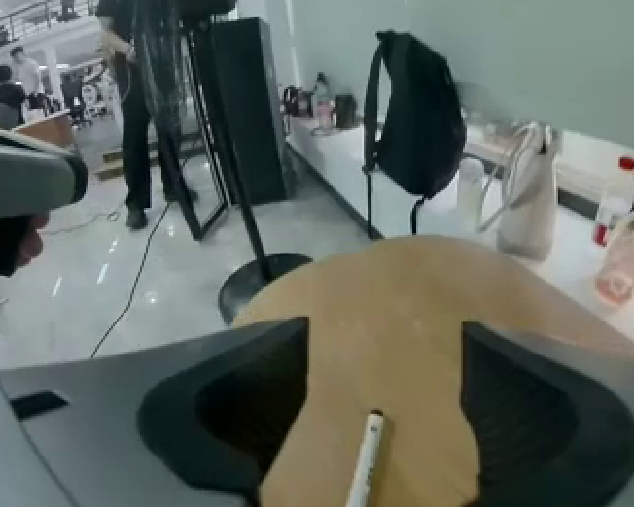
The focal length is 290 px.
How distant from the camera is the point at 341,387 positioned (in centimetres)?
35.5

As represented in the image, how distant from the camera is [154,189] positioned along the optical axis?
2.306 metres

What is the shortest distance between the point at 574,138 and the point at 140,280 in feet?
6.003

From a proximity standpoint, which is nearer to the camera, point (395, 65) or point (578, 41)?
point (578, 41)

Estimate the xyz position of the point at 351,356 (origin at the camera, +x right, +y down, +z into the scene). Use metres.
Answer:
(0.041, 0.135, 0.385)

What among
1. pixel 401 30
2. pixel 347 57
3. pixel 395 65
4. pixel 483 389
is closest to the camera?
pixel 483 389

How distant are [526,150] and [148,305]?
1.459 metres

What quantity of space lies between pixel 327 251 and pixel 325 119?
777 mm

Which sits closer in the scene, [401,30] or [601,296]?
[601,296]

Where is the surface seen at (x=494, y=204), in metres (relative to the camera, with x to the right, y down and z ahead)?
(0.479, -0.117, 0.693)

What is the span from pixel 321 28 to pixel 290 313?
180.5 centimetres

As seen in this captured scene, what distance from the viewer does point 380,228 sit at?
46.64 inches

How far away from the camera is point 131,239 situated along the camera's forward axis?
5.699 feet

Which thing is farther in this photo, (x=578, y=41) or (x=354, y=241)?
(x=354, y=241)

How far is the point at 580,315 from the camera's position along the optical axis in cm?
32.3

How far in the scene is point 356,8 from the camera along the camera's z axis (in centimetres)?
106.0

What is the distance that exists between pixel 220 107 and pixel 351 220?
91.6 cm

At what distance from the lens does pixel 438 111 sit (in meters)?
0.653

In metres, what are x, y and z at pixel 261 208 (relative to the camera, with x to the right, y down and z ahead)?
(-0.341, -0.264, 1.806)

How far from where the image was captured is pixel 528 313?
1.175 ft

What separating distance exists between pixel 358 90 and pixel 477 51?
0.865 metres

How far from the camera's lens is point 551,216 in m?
0.452

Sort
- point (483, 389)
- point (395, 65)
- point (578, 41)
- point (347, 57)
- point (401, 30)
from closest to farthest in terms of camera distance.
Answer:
point (483, 389) → point (578, 41) → point (395, 65) → point (401, 30) → point (347, 57)
